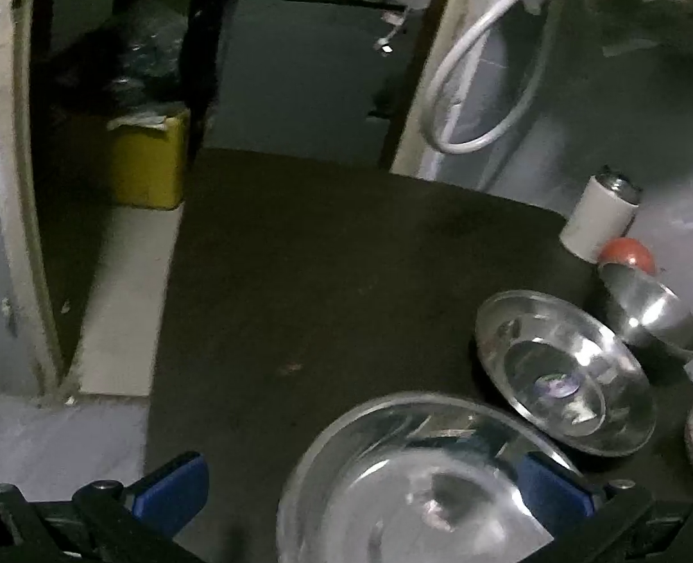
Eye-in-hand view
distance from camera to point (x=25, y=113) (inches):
27
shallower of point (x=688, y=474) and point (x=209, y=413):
point (x=209, y=413)
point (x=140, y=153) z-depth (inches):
60
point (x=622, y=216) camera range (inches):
19
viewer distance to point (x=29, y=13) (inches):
22
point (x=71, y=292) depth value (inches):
49
